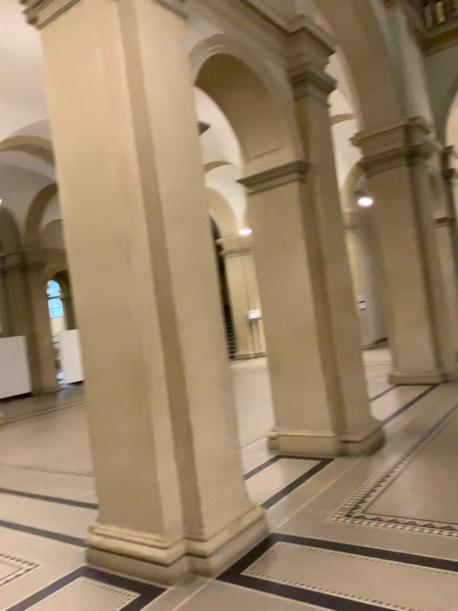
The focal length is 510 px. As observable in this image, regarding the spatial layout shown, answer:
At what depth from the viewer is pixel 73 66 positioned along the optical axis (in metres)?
3.58

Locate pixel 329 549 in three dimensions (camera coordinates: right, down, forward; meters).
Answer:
(0.65, 1.61, 3.33)

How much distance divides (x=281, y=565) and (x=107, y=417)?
4.93ft

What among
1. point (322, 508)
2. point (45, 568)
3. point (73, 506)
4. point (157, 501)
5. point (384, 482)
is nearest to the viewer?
point (157, 501)

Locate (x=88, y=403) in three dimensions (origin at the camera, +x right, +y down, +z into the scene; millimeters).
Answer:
(-1016, 714, 3645)

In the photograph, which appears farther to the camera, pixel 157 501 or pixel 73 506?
pixel 73 506

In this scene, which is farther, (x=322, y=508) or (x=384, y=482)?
(x=384, y=482)

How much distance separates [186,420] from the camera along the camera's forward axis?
3.42m

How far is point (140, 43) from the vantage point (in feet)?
11.4

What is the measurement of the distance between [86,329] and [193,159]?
1445 millimetres

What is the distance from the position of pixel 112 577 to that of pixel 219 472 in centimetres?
97

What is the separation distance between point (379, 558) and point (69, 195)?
3205 millimetres

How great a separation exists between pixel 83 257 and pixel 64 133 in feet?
3.04

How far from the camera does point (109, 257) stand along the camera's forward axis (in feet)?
11.3

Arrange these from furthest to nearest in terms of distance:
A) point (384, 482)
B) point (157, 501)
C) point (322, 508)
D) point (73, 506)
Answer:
point (73, 506)
point (384, 482)
point (322, 508)
point (157, 501)

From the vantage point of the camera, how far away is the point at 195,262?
11.7ft

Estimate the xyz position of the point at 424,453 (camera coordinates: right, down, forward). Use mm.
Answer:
(1892, 1454, 4938)

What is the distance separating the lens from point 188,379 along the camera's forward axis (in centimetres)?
344

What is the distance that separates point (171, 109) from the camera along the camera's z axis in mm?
3643

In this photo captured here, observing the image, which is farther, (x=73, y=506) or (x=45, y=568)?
(x=73, y=506)

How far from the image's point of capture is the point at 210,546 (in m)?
3.28

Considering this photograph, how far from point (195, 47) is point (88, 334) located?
7.51 ft

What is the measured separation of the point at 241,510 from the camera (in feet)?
11.9
